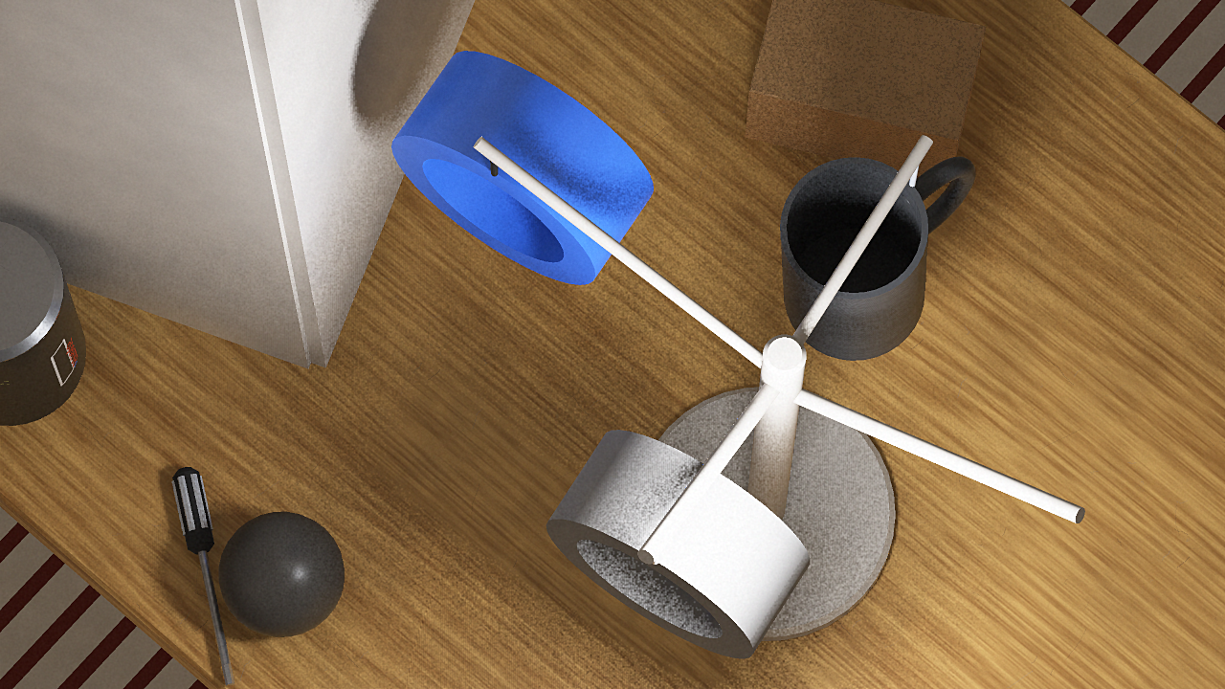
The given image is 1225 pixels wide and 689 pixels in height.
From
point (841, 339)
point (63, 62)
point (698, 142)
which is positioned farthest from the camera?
point (698, 142)

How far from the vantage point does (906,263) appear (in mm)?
2203

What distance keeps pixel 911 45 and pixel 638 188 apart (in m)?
0.256

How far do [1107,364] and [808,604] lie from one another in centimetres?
19.6

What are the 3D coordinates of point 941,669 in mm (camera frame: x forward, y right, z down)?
(2259, 159, 157)

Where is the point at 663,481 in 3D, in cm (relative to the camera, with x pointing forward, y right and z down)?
(202.5, 2.2, 5.9)

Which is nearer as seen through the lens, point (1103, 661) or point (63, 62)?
point (63, 62)

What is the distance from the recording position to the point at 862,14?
2290 mm

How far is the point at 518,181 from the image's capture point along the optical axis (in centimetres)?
202.3

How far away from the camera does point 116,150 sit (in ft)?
6.830

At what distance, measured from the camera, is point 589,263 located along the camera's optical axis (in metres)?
2.078

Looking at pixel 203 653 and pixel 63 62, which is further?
pixel 203 653

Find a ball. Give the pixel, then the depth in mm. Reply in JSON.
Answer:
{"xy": [281, 574], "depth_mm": 2211}

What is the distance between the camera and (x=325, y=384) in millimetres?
2302

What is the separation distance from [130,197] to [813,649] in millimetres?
402

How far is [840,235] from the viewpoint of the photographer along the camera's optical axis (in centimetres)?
220.8

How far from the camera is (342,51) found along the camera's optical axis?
2056 millimetres

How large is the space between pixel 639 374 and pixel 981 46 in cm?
23.2
